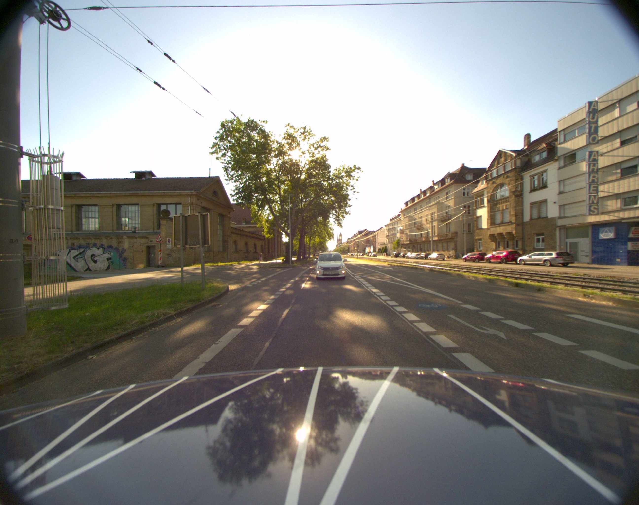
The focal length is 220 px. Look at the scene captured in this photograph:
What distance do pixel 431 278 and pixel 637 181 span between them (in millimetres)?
22930

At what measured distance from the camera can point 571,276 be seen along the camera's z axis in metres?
13.4

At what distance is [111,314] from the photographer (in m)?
5.52

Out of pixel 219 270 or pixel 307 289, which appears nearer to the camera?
pixel 307 289

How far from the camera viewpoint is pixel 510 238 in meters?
31.5

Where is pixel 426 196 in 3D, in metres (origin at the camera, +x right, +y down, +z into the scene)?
(26.84, -14.75, 56.77)

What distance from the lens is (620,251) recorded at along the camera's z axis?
20.2 m

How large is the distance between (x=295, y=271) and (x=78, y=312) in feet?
46.4

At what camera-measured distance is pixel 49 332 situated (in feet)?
14.4

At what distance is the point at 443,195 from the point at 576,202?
27.7 m

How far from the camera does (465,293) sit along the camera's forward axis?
26.7ft

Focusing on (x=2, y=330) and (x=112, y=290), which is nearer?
(x=2, y=330)

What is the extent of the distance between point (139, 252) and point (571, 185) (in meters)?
44.1

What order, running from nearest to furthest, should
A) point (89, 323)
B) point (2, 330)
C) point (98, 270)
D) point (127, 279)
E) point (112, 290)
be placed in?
1. point (2, 330)
2. point (89, 323)
3. point (112, 290)
4. point (127, 279)
5. point (98, 270)

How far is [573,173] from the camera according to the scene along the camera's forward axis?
932 inches

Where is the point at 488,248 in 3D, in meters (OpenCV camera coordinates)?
(27.17, -1.06, 36.27)

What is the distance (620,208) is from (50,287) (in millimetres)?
35995

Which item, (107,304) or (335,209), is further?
(335,209)

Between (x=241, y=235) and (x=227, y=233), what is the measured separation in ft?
18.1

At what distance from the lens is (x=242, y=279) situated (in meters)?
13.5

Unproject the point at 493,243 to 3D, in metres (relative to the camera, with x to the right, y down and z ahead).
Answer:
(27.16, -1.88, 35.36)

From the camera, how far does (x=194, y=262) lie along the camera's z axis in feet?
79.7

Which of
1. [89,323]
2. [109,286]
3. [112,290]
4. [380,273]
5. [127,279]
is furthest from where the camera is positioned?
[380,273]
